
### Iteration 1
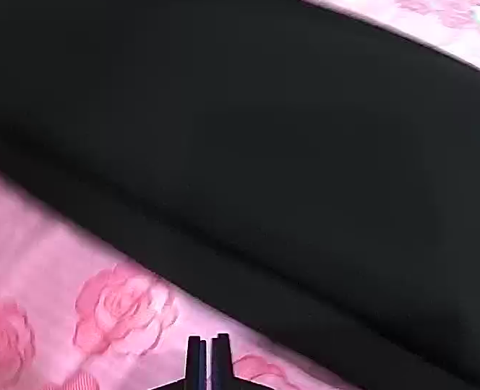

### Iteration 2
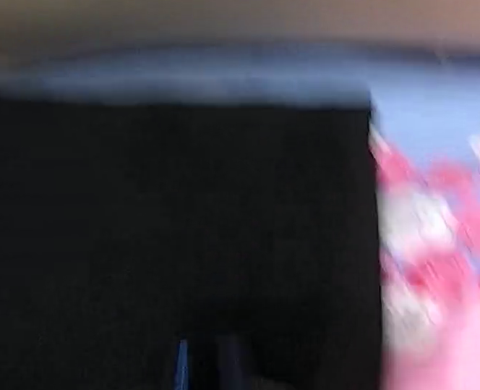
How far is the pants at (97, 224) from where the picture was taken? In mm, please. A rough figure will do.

Around 169 millimetres.

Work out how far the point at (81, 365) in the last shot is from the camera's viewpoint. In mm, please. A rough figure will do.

Looks like 135 millimetres.

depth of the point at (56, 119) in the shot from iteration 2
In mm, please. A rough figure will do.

Looks like 212 millimetres.

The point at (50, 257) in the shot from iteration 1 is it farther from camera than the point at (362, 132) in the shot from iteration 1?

nope

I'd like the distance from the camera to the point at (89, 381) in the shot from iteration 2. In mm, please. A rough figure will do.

That's 132 millimetres.

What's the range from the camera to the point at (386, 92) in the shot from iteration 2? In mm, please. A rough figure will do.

Around 242 millimetres.

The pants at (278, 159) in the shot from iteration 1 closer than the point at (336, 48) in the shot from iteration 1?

yep

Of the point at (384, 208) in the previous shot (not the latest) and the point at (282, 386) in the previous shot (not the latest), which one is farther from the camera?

The point at (384, 208) in the previous shot (not the latest), by depth.

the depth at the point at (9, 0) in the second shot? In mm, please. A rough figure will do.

Approximately 199 millimetres.

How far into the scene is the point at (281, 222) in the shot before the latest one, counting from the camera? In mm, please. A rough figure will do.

Depth: 169 millimetres.

